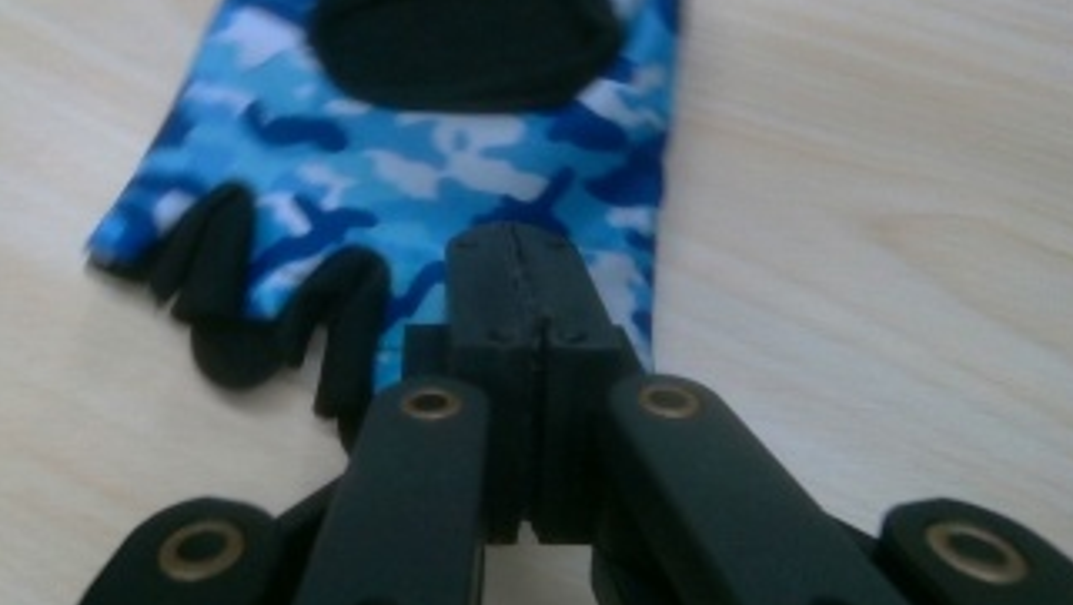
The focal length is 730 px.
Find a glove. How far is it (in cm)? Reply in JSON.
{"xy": [426, 91], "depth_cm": 11.9}
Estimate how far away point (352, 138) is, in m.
0.12
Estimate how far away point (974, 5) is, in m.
0.14
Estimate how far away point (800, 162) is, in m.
0.13
